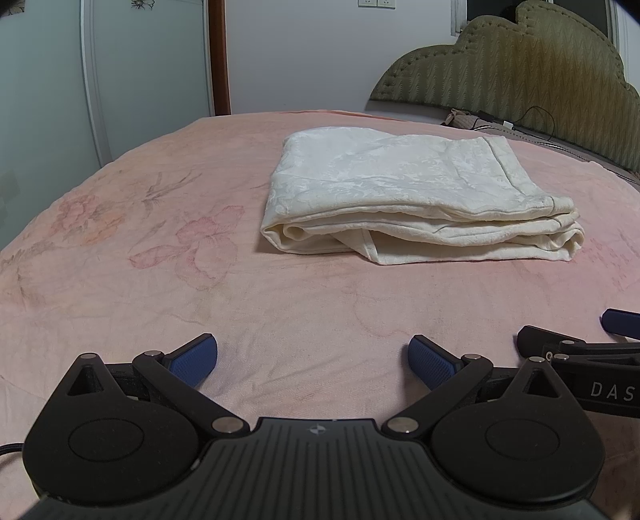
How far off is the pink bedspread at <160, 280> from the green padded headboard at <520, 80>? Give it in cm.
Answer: I get 157.5 centimetres.
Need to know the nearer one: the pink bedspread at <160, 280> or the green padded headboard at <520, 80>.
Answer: Should be the pink bedspread.
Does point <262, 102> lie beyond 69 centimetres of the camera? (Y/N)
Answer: Y.
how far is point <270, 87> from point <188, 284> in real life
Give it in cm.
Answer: That's roughly 141.3 centimetres.
